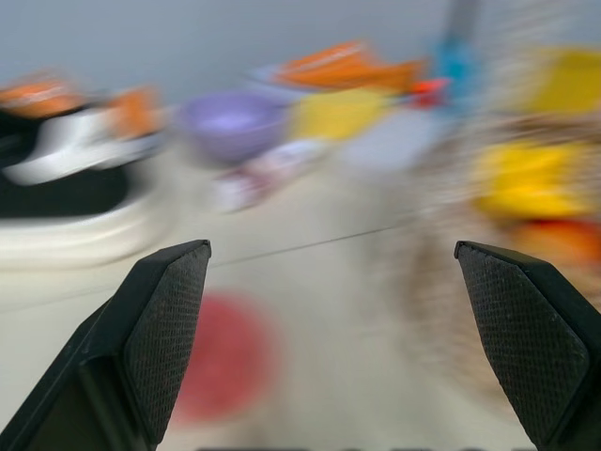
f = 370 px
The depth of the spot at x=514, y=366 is 7.6 centimeters.
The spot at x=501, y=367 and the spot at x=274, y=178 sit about 31.0 centimeters from each other.
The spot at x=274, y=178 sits 37.2 centimeters from the camera.
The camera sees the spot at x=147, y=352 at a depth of 6.5 centimeters.
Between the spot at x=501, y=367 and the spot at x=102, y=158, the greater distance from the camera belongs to the spot at x=102, y=158.
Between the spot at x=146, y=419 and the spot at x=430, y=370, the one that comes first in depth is the spot at x=146, y=419.
